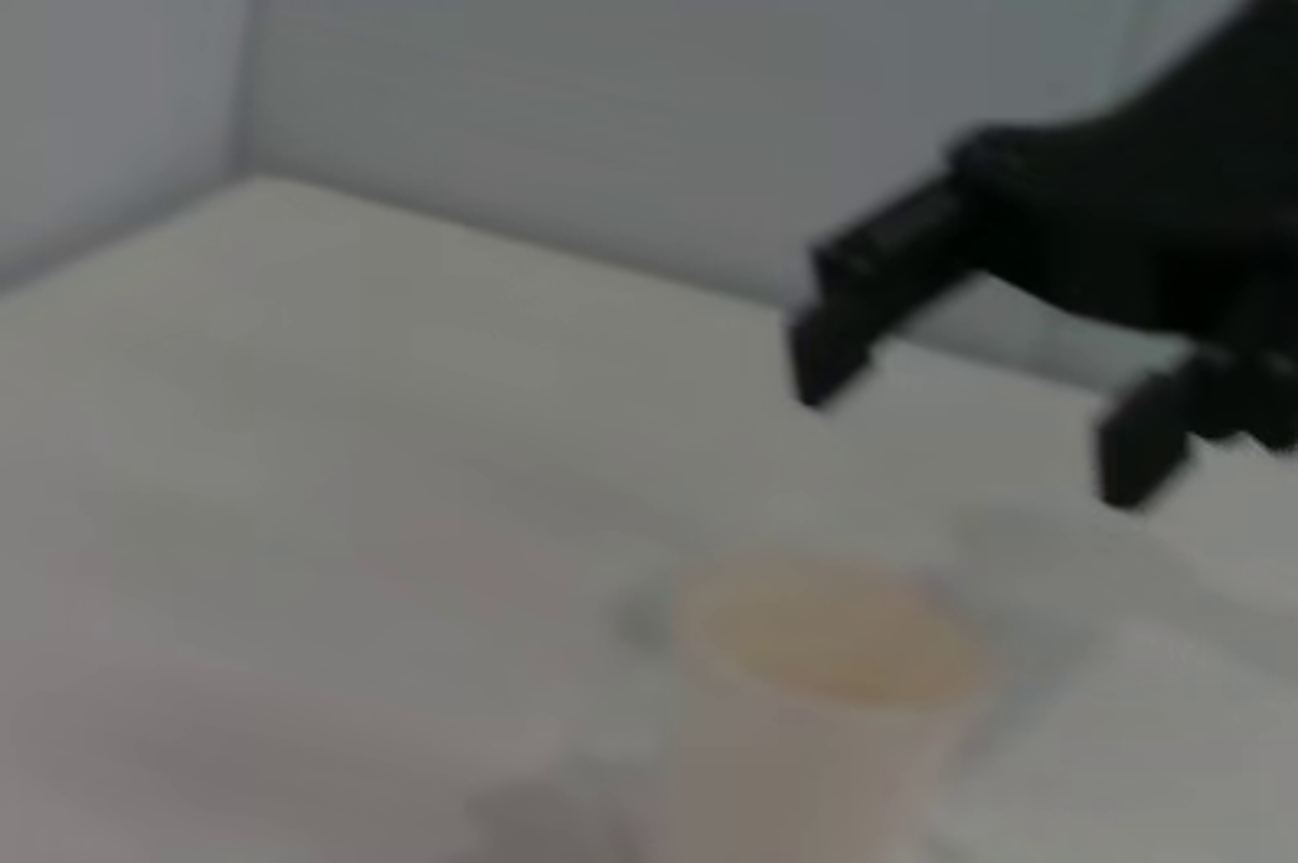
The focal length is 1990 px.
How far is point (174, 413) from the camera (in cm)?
68.7
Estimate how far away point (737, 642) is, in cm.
46.2
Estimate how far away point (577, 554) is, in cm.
64.1
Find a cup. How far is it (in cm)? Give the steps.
Position in the image: (809, 773)
Edge pixels: (659, 751), (928, 807)
Apparent size = √((928 − 659)² + (807 − 751)²) = 275 px
Actual size ≈ 5.9 cm
Depth = focal length × actual size / apparent size = 1990 × 5.9 / 275 = 42.7 cm
